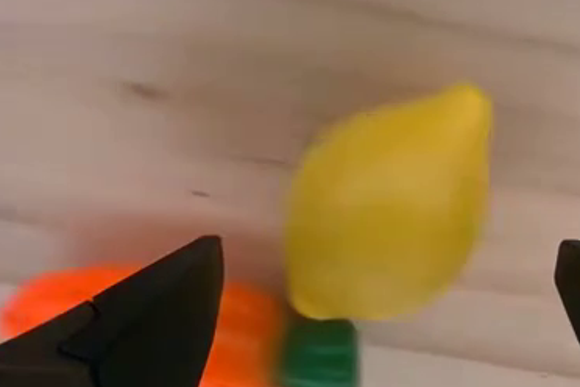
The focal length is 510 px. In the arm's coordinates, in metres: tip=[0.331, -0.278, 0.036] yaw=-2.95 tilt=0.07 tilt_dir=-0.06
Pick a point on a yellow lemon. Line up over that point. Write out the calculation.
Yellow lemon: at (387, 202)
Going straight down, the gripper lands at: (386, 260)
Error right in the image ≈ 0.000 m
Error up in the image ≈ 0.013 m
Image right, in the arm's axes = (cos(yaw), sin(yaw)) = (cos(-2.95), sin(-2.95)) = (-0.982, -0.190)
Image up, in the arm's axes = (-sin(yaw), cos(yaw)) = (0.190, -0.982)
Move = error right · image right + error up · image up = 0.000 · (-0.982, -0.190) + 0.013 · (0.190, -0.982) = (0.002, -0.013) m
New position = tip + move = (0.331, -0.278) + (0.002, -0.013) = (0.333, -0.291) m
Length of the move = √(0.002² + (-0.013)²) = 0.013 m
Lined up already (within 0.02 m)? 0.013 < 0.02, so yes
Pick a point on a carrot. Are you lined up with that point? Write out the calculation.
Carrot: at (248, 350)
Going straight down, the gripper lands at: (386, 260)
Error right in the image ≈ -0.033 m
Error up in the image ≈ -0.027 m
Image right, in the arm's axes = (cos(yaw), sin(yaw)) = (cos(-2.95), sin(-2.95)) = (-0.982, -0.190)
Image up, in the arm's axes = (-sin(yaw), cos(yaw)) = (0.190, -0.982)
Move = error right · image right + error up · image up = -0.033 · (-0.982, -0.190) + (-0.027) · (0.190, -0.982) = (0.027, 0.033) m
New position = tip + move = (0.331, -0.278) + (0.027, 0.033) = (0.358, -0.245) m
Length of the move = √(0.027² + 0.033²) = 0.043 m
Lined up (within 0.02 m)? 0.043 ≥ 0.02, so no
